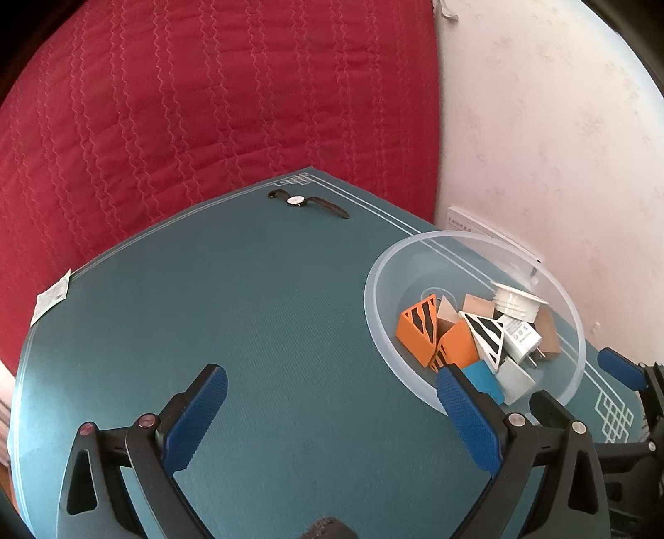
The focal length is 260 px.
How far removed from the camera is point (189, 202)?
1.523ft

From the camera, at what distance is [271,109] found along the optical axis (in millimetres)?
437

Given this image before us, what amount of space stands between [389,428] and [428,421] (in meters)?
0.03

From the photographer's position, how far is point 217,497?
0.12m

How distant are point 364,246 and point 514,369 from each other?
0.742ft

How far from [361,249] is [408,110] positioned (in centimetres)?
57.6

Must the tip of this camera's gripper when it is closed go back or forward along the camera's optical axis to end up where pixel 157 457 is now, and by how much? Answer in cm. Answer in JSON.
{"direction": "back", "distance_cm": 8.2}

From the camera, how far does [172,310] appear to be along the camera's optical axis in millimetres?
254

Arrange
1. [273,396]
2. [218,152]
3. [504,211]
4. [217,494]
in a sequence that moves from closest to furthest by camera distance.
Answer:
1. [217,494]
2. [273,396]
3. [218,152]
4. [504,211]

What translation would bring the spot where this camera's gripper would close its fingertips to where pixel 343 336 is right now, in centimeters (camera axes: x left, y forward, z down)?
(-0.9, 8.8, 0.5)

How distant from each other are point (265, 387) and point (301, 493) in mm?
88

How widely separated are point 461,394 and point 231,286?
0.846ft

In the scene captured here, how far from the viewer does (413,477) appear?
12.9cm

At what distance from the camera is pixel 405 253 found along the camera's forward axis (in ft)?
0.83

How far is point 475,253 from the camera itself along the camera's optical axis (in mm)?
274

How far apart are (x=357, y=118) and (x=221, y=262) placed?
50.3cm

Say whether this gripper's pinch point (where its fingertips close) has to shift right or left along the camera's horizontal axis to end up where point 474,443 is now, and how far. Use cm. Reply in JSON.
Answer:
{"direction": "right", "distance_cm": 4.9}

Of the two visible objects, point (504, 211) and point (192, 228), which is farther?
point (504, 211)

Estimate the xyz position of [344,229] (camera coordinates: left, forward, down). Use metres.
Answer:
(-0.016, 0.349, -0.086)

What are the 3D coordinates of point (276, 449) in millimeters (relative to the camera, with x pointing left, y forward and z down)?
(40, 150, 110)

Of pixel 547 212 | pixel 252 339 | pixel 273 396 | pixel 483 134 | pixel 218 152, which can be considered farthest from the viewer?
pixel 483 134

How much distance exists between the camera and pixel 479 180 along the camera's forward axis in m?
0.68

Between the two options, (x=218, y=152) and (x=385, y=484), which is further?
(x=218, y=152)

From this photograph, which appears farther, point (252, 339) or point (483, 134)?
point (483, 134)

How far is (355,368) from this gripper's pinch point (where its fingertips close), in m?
0.07

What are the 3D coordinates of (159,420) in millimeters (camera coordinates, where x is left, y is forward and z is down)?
(58, 63, 43)

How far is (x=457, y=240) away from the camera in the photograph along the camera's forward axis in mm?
272
